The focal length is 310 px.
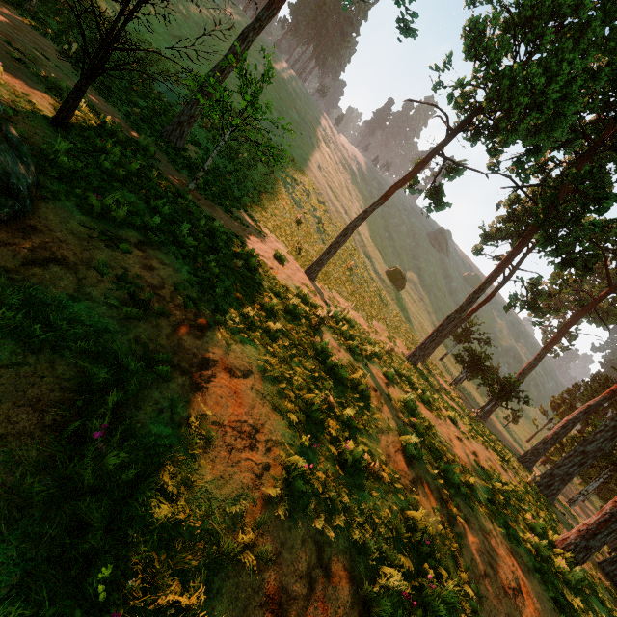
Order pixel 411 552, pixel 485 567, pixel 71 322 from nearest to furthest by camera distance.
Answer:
pixel 71 322 < pixel 411 552 < pixel 485 567

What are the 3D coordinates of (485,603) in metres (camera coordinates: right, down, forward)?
(3.15, 5.25, 5.50)

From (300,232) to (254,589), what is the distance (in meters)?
24.0

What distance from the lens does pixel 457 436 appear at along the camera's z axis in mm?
11406

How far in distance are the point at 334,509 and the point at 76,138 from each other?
969 centimetres

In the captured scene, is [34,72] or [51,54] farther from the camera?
[51,54]

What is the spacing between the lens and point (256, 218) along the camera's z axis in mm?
19766

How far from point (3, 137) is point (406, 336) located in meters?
33.5

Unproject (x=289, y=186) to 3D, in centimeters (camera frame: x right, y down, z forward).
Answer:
(-187, -1211, 3064)

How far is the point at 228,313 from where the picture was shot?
21.1 ft

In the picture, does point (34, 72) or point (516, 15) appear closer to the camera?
point (34, 72)

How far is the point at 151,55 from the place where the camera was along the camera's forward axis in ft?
89.1

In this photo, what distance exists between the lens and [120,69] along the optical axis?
21.6 feet

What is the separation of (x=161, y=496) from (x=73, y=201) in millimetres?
4949

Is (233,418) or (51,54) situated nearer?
(233,418)

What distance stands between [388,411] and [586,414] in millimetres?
22470

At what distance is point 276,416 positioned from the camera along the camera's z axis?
5.27m

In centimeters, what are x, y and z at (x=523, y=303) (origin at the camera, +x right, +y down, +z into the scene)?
(1709, -42, 2447)

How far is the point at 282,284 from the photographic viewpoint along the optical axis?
10.9m

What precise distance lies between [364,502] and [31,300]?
570cm

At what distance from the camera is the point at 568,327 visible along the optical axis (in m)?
29.9

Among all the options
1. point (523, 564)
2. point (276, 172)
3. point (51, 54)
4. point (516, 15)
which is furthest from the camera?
point (276, 172)

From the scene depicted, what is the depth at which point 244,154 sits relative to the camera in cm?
2356
